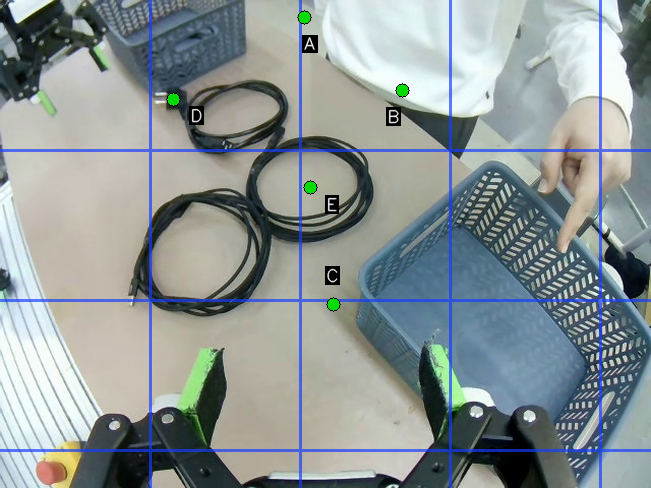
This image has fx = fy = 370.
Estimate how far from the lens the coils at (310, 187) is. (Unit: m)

0.490 m.

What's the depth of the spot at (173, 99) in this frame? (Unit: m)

0.525 m.

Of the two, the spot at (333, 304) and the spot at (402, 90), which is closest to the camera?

The spot at (333, 304).

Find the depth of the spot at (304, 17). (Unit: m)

2.208 m.

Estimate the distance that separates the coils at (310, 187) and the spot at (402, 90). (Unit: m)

0.224 m.

